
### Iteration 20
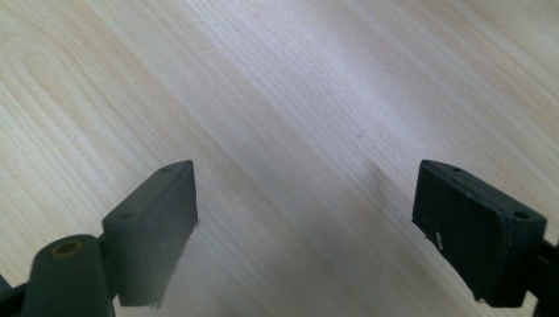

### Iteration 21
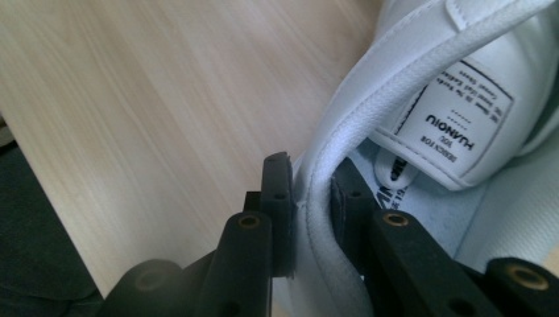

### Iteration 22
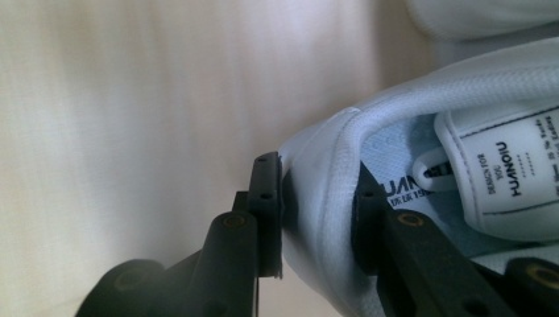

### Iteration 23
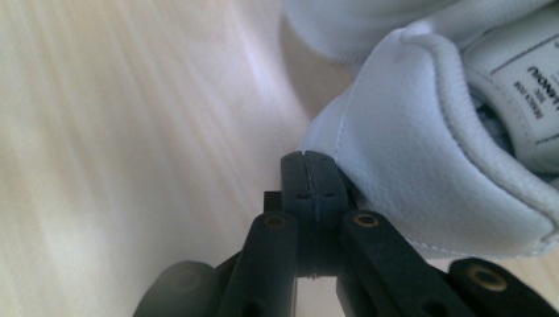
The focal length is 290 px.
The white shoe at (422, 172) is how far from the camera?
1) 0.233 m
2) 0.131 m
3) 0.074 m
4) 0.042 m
3

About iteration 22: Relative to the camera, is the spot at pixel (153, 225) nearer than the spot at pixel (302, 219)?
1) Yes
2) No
2

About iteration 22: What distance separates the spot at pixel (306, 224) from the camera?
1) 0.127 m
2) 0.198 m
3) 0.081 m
3

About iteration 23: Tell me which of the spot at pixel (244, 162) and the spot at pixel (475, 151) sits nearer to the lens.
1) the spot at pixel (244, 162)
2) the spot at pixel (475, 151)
2

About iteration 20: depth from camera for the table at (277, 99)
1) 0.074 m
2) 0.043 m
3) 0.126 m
3

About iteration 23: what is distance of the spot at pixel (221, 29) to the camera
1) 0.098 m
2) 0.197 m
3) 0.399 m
2

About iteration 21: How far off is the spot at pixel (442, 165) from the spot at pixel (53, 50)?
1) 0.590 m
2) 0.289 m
2

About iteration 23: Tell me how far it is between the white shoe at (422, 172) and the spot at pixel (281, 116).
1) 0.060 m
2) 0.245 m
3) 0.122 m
3

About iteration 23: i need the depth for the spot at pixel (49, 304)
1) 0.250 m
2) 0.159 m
2

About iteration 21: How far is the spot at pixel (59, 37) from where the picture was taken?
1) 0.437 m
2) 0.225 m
2

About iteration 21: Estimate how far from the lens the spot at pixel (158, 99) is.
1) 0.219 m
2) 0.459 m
1

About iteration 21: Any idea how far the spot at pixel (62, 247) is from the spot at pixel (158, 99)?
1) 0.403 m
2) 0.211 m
2

